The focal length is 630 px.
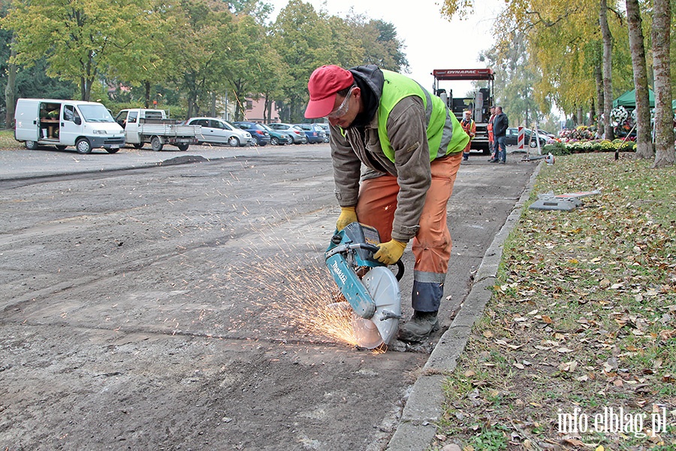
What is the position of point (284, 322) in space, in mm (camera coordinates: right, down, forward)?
(-387, 695, 4508)

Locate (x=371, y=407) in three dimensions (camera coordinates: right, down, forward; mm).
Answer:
(170, 924, 3176)

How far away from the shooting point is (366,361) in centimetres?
379

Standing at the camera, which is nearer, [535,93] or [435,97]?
[435,97]

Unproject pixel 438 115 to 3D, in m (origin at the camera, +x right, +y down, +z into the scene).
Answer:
(0.65, -0.71, 4.04)

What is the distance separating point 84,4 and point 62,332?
99.7ft

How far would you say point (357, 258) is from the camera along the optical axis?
3.91 m

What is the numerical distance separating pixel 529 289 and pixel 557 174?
11.7 meters

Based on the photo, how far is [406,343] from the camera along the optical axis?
406 centimetres

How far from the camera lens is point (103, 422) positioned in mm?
3025

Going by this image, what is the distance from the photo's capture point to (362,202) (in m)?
4.38

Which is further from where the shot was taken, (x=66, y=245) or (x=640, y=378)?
(x=66, y=245)

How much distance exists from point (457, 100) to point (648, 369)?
82.0 ft

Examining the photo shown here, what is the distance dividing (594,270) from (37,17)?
30.9 m

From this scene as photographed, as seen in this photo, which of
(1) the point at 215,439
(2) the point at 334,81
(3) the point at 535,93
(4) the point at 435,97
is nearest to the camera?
(1) the point at 215,439

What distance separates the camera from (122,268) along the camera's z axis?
6.18 m

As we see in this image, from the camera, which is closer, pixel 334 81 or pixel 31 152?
pixel 334 81

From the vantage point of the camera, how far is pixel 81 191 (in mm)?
12969

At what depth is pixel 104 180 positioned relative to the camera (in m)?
15.2

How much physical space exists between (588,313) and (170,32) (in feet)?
139

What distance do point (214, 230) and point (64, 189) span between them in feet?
21.5

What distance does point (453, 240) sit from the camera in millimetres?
7598

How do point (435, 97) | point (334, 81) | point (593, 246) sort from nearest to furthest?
point (334, 81), point (435, 97), point (593, 246)
